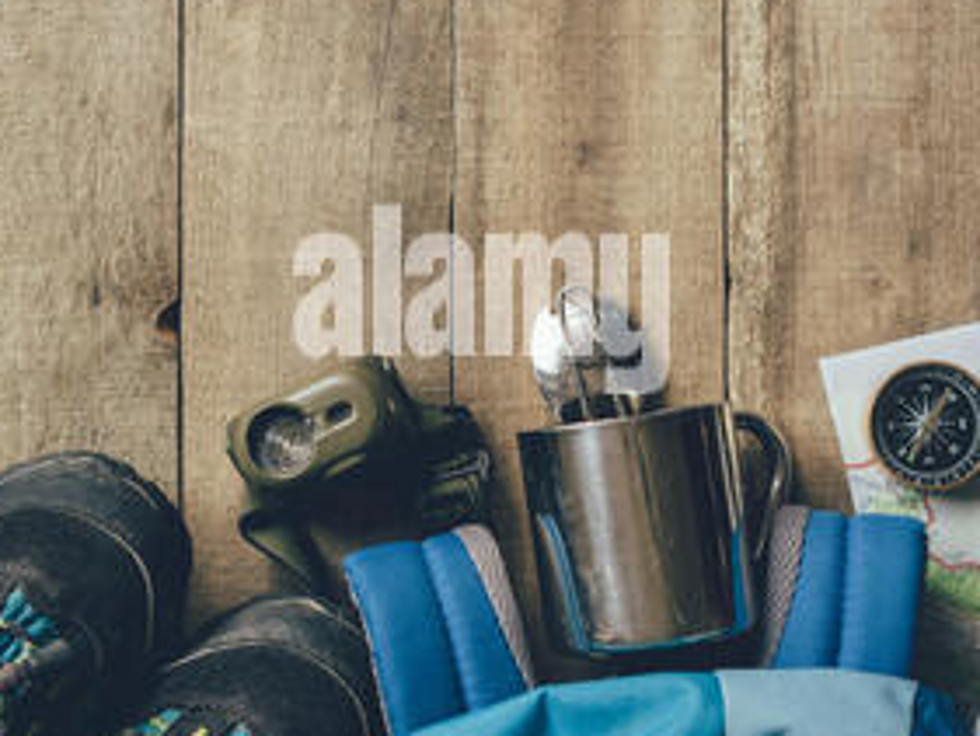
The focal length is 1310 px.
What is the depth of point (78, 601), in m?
0.499
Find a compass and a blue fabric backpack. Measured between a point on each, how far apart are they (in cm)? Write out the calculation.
Compass: pixel (932, 427), depth ≈ 52.5 cm
Blue fabric backpack: pixel (667, 727), depth ≈ 43.9 cm
Difference in the image plane ≈ 15.2 cm
Depth difference = 52.5 - 43.9 = 8.6 cm
Straight-line distance = sqrt(difference in the image plane^2 + depth difference^2) = sqrt(15.2^2 + 8.6^2) = 17.5 cm
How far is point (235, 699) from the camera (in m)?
0.490
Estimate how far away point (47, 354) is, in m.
0.543
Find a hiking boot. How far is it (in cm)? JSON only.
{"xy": [245, 730], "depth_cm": 48.5}
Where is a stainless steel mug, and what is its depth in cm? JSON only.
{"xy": [646, 528], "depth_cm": 47.3}
